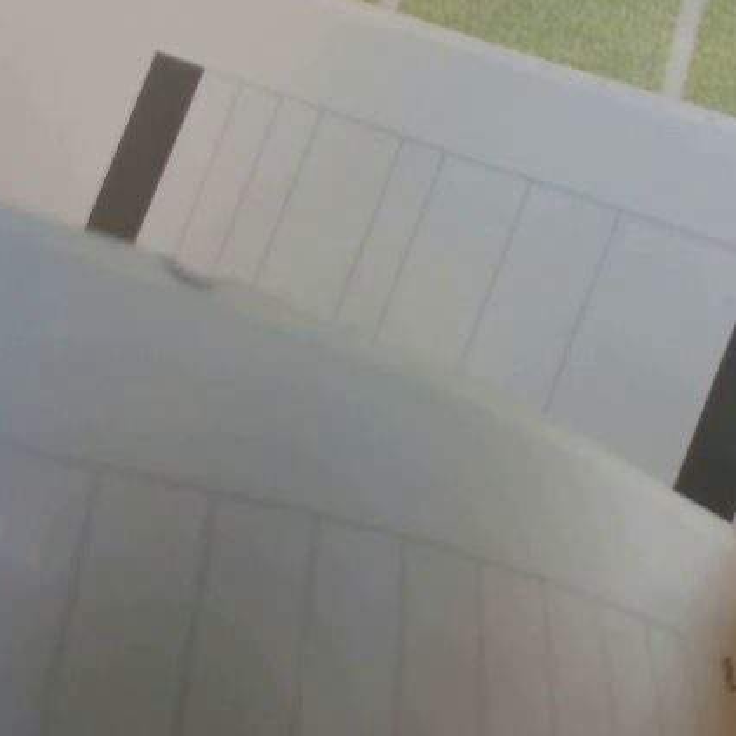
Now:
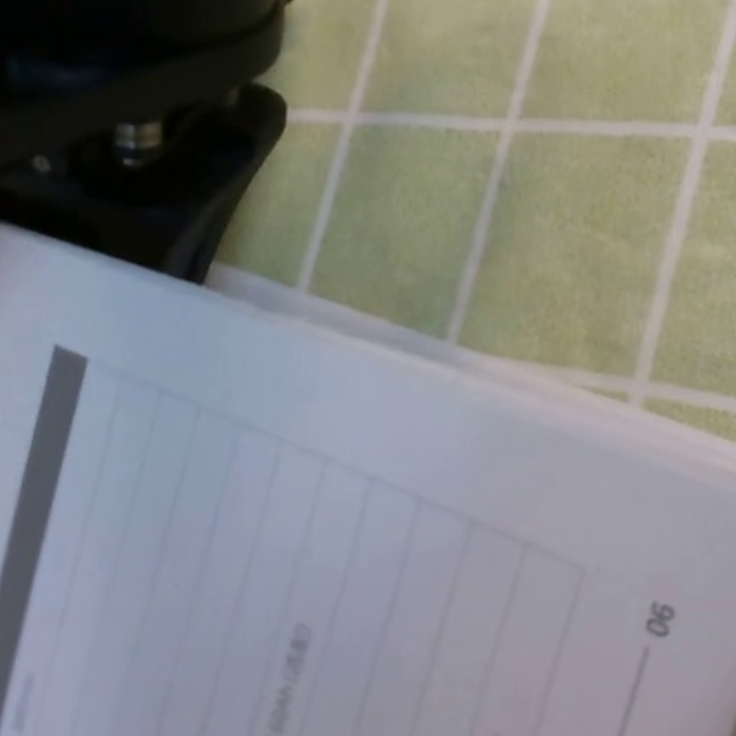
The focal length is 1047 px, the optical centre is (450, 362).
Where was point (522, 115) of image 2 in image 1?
out of view
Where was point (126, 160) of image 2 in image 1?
moved
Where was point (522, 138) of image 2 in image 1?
out of view
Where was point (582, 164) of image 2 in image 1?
out of view
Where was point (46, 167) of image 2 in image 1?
out of view
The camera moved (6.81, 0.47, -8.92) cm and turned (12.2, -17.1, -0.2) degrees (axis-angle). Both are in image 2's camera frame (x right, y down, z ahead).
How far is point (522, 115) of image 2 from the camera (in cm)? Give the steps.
Same point in image 1: out of view, so can't triangulate
Estimated depth ≈ 24.9 cm
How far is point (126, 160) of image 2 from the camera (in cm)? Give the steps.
Same point in image 1: it moved, so can't triangulate
Estimated depth ≈ 19.8 cm
